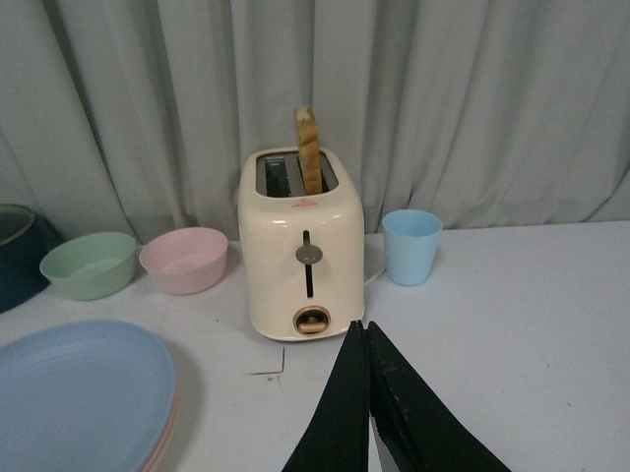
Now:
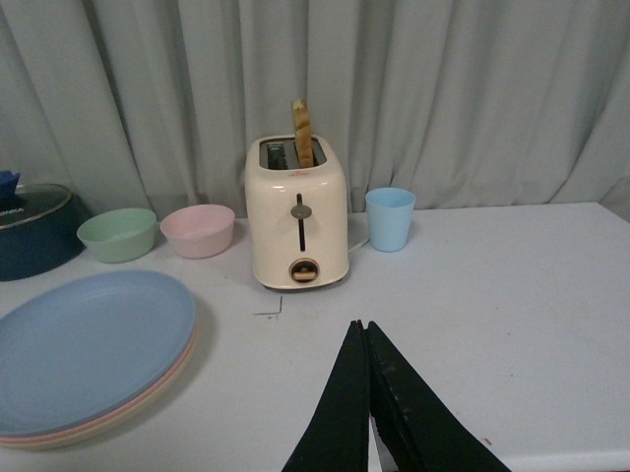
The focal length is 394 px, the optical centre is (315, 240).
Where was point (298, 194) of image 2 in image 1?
[305, 231]
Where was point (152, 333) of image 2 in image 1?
[122, 406]
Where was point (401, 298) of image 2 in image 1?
[429, 350]
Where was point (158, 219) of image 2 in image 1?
[140, 243]
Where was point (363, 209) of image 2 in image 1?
[377, 230]
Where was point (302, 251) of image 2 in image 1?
[310, 297]
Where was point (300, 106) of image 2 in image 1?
[306, 117]
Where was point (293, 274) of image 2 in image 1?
[299, 325]
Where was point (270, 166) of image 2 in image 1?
[269, 189]
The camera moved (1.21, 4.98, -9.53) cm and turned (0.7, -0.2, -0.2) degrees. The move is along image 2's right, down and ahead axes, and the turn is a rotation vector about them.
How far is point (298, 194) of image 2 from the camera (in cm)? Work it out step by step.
In image 1: (305, 231)
Lens distortion: small
Corrected for the turn = (305, 231) rotated by (-0.7, 0.2, 0.2) degrees = (306, 236)
Shift in y = 236 − 194 = 42 px
Pixels from centre = 236 − 240 = -4 px
Depth = (focal length × move down − pixels from centre × move ahead) ÷ shift = (394 × 4.98 − (-4) × (-9.53)) ÷ 42 = (1962.12 − 38.12) ÷ 42 = 1924 ÷ 42 = 45.8 cm
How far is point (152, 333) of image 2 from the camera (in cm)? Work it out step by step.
In image 1: (122, 406)
Lens distortion: small
Corrected for the turn = (122, 406) rotated by (-0.7, 0.2, 0.2) degrees = (122, 411)
Shift in y = 411 − 333 = 78 px
Pixels from centre = 411 − 240 = 171 px
Depth = (focal length × move down − pixels from centre × move ahead) ÷ shift = (394 × 4.98 − 171 × (-9.53)) ÷ 78 = (1962.12 − (-1629.63)) ÷ 78 = 3591.75 ÷ 78 = 46.0 cm
